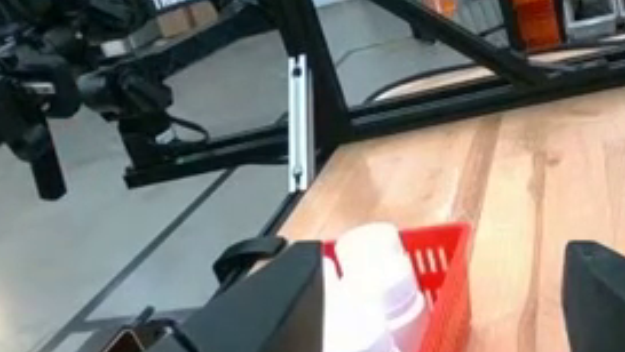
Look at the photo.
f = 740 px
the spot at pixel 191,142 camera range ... 924 millimetres
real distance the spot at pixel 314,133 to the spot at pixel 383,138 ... 74 millimetres
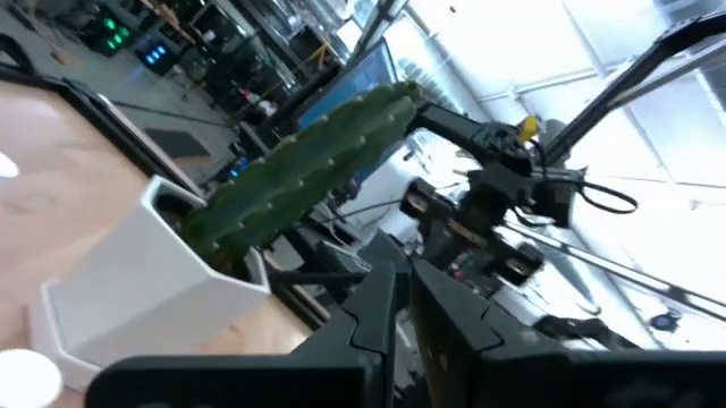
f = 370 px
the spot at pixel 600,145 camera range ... 3533 millimetres
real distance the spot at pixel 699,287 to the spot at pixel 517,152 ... 4529 millimetres
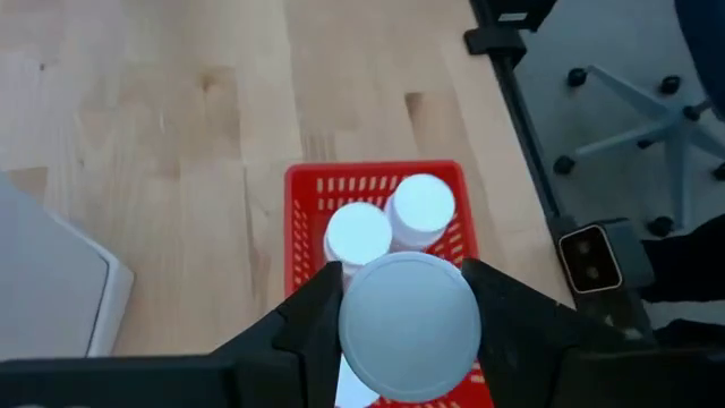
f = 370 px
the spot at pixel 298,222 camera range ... 230 millimetres
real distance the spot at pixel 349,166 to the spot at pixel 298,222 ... 48 millimetres
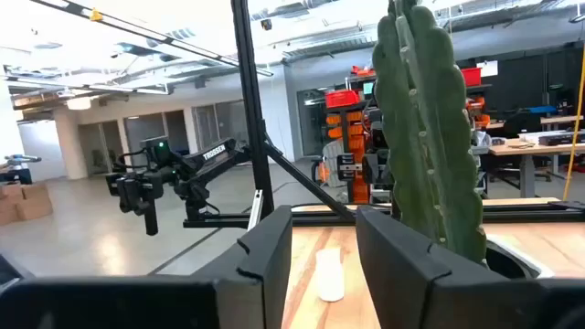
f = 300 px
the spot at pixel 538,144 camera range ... 1701 millimetres
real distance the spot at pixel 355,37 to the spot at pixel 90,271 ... 4519 millimetres
